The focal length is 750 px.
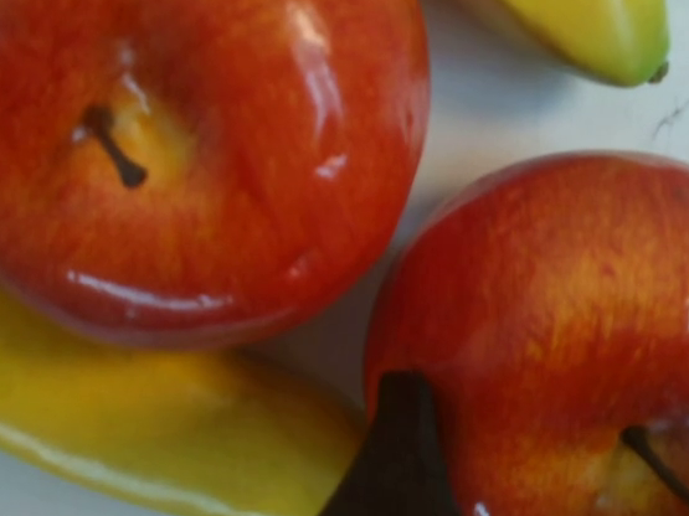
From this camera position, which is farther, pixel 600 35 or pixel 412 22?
pixel 600 35

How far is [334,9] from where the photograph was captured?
0.093 metres

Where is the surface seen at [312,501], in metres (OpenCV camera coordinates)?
(-0.006, 0.048, 0.148)

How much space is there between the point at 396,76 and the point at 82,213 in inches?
1.78

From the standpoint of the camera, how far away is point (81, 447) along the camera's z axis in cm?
14.0

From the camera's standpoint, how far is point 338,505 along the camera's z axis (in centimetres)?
7.2

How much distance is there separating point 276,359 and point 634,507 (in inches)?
3.64

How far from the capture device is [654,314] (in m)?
0.096

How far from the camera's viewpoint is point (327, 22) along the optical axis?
0.305 ft

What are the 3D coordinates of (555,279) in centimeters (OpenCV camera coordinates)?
(2.8, 0.3, 9.9)

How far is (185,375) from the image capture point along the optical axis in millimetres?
148

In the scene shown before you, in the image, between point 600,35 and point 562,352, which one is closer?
point 562,352

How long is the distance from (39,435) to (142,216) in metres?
0.063

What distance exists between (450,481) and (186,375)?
8.1 centimetres

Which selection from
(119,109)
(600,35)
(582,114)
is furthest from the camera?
(582,114)

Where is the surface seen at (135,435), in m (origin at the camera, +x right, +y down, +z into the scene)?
(-0.039, 0.033, 0.141)

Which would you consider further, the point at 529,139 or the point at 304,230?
the point at 529,139

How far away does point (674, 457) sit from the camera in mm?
101

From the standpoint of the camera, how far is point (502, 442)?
0.331 ft

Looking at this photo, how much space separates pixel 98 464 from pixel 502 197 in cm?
8.9

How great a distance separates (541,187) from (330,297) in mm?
35

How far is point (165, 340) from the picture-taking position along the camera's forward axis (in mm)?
109

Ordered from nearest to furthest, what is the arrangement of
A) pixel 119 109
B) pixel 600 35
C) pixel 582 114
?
pixel 119 109, pixel 600 35, pixel 582 114
